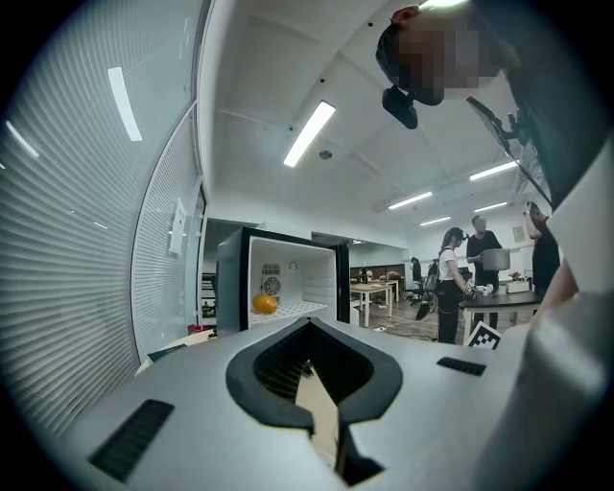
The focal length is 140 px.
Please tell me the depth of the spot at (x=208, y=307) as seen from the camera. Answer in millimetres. About 2493 millimetres.
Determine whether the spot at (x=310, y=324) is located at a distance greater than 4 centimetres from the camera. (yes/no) Yes.
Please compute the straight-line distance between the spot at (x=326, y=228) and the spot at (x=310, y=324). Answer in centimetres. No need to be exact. About 358 centimetres.
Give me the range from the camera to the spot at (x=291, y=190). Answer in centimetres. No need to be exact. About 328 centimetres.
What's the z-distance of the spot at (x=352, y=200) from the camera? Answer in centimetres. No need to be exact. About 425 centimetres.
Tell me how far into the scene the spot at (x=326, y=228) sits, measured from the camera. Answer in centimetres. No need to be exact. About 361 centimetres.
